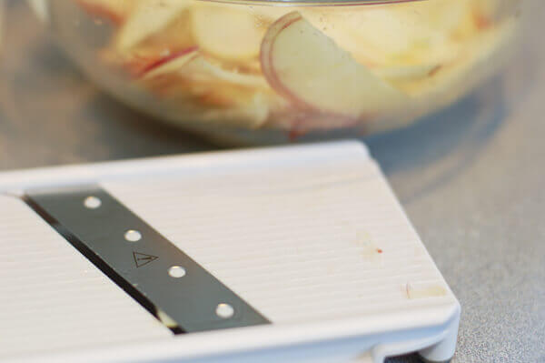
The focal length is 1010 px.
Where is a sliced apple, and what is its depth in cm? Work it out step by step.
Pixel: (321, 72)
Endpoints: (264, 39), (395, 106)
Size in pixels = √((395 − 264)² + (106 − 39)²) = 147 px
Actual size ≈ 5.2 cm
Depth = focal length × actual size ÷ size in pixels = 1010 × 5.2 ÷ 147 = 35.7 cm
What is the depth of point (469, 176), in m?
0.413
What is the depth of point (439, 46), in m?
0.366
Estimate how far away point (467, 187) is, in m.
0.406
